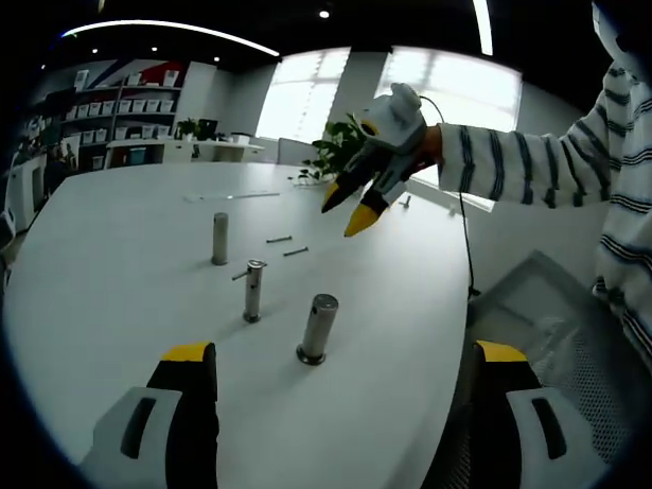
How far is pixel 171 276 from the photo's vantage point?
0.217m

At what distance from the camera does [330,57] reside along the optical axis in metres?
2.773

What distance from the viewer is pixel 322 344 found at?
16.8 cm

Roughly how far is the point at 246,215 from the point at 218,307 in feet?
0.901

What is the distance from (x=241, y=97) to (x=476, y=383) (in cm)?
584.9

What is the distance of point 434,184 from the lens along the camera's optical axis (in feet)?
7.336

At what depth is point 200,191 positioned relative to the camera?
522 millimetres

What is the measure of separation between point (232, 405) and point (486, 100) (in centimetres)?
294.1

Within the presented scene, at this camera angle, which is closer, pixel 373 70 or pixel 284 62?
pixel 373 70

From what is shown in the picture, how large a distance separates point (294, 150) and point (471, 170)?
1706mm

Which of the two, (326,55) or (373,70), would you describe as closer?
(373,70)

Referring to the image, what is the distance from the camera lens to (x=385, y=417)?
0.134 meters

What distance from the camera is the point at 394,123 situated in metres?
0.215

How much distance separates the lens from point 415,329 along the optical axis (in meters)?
0.246

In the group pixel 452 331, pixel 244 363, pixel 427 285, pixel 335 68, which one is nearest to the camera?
pixel 244 363

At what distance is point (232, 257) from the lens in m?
0.293

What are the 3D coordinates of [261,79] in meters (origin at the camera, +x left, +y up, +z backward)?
(1.478, 3.607, -3.779)

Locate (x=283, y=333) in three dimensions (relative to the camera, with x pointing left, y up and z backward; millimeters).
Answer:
(41, -84, -198)

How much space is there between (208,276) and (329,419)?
0.666 ft

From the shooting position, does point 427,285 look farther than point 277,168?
No

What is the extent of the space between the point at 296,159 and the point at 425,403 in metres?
1.860

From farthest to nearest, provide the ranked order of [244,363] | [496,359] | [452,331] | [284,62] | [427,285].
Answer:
[284,62] → [427,285] → [452,331] → [244,363] → [496,359]

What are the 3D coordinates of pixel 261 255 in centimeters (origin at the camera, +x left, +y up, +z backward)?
(9.5, -1.5, -32.0)
